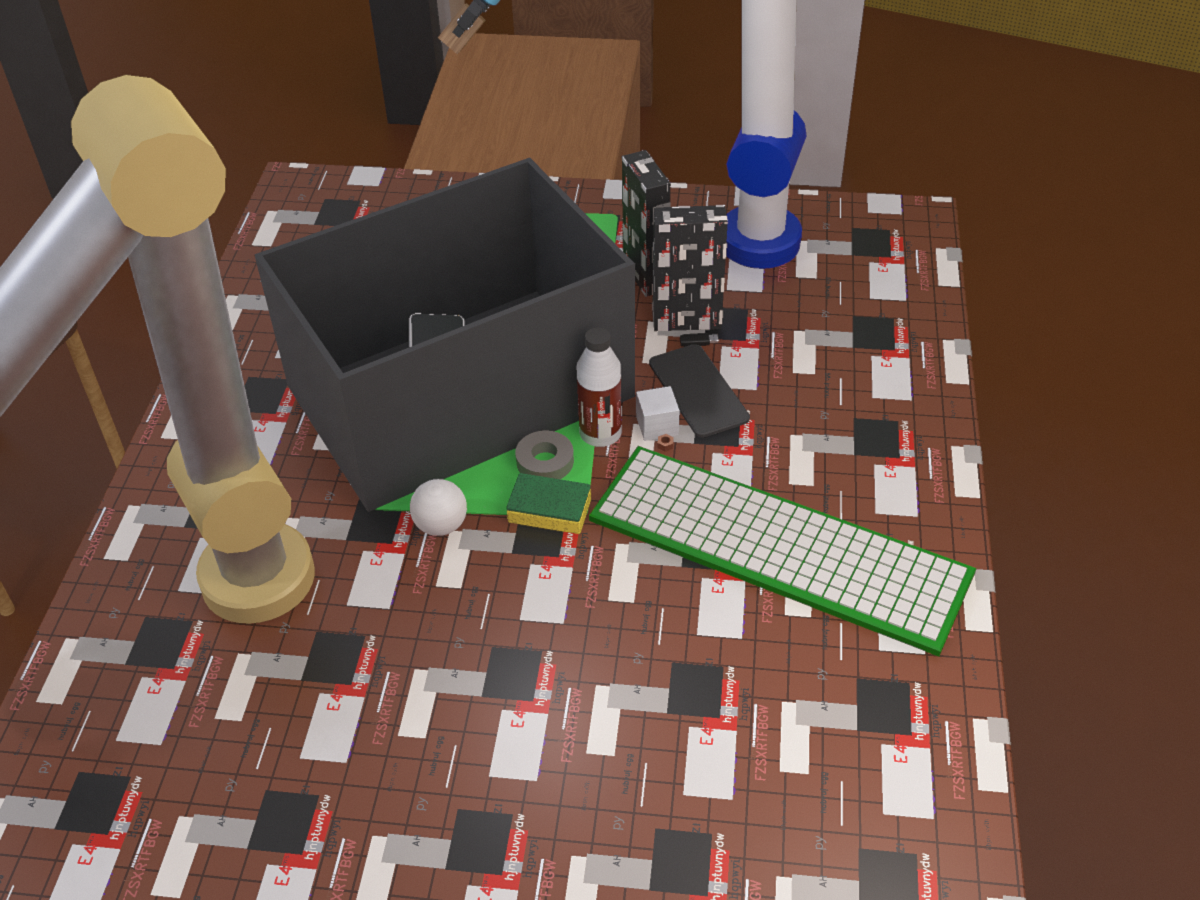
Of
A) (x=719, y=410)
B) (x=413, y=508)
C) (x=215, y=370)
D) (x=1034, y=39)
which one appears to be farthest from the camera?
(x=1034, y=39)

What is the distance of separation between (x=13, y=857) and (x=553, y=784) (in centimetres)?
53.9

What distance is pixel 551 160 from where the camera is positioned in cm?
297.8

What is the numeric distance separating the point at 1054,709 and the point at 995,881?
1.282 meters

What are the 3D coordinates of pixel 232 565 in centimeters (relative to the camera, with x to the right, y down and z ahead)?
(-40.6, 12.8, 152.0)

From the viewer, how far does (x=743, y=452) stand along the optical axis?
172.2cm

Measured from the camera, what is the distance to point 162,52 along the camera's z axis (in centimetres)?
419.9

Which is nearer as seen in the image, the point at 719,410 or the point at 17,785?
the point at 17,785

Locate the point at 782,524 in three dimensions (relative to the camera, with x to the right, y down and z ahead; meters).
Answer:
(0.215, 0.088, 1.617)

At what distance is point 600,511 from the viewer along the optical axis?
163.9 centimetres

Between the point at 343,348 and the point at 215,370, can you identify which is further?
the point at 343,348

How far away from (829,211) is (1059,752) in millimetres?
1093

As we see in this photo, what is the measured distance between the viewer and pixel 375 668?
4.948 ft

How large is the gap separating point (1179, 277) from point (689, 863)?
2.557 metres

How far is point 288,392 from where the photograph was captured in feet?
5.954

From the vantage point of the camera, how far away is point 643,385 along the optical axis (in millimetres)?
1810

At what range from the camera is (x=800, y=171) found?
11.886ft
